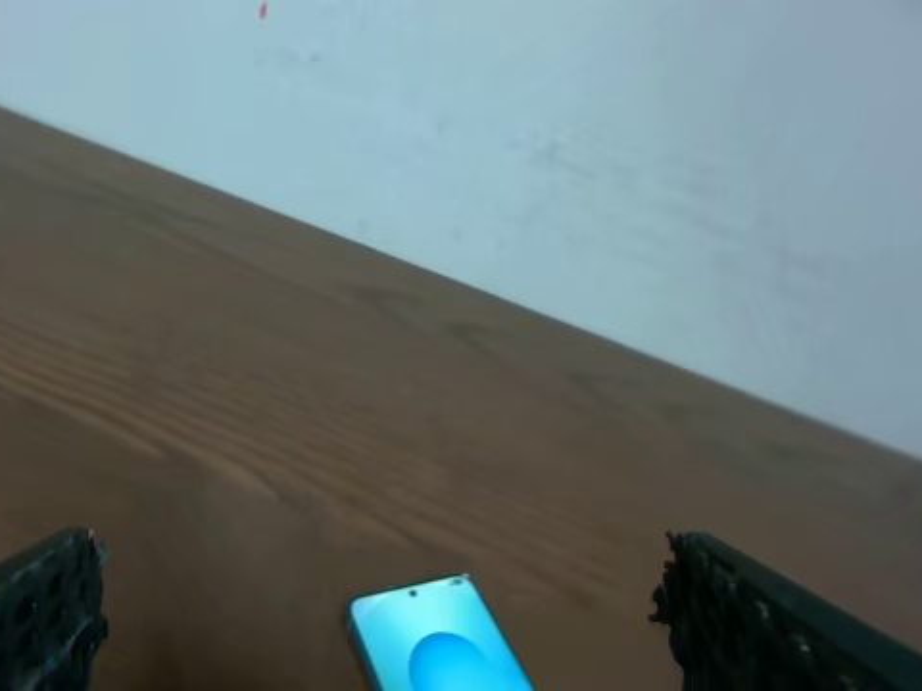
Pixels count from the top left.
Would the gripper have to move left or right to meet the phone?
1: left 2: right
2
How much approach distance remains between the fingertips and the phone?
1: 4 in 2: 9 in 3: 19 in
1
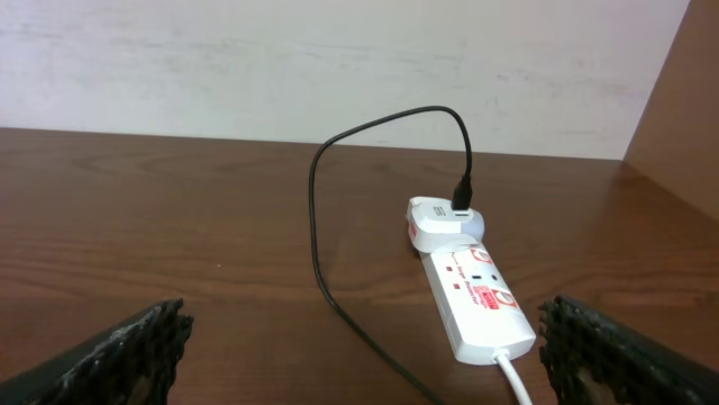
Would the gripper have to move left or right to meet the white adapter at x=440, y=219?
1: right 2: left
1
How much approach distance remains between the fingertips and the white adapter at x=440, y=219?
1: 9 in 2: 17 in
1
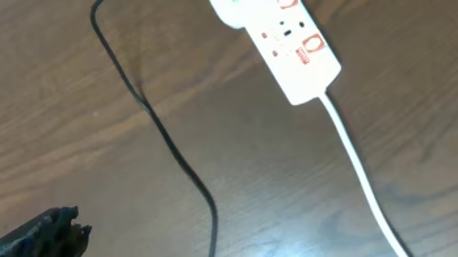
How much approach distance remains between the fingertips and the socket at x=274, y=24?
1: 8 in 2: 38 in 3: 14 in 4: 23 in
3
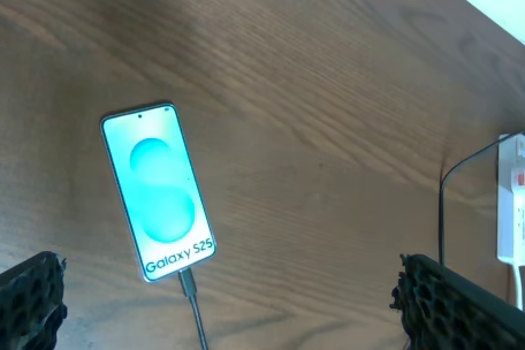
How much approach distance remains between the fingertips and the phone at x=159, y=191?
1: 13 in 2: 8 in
2
